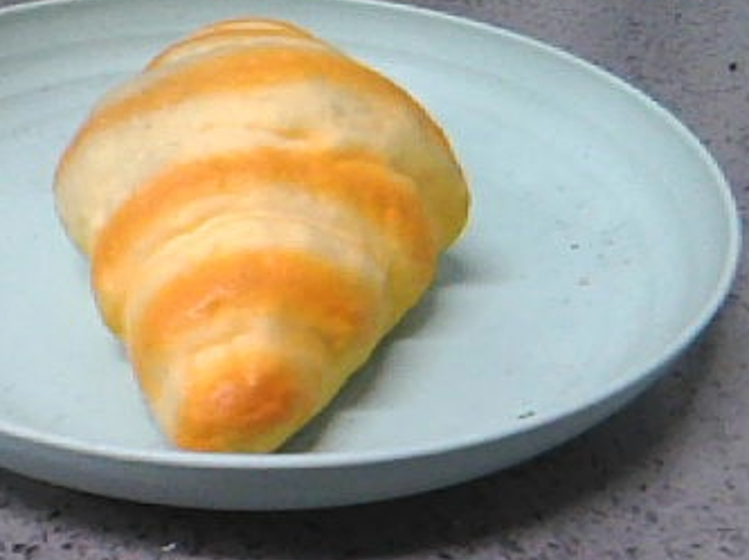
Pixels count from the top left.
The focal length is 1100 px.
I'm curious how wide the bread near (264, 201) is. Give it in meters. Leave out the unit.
0.076

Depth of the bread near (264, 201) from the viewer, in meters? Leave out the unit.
0.205

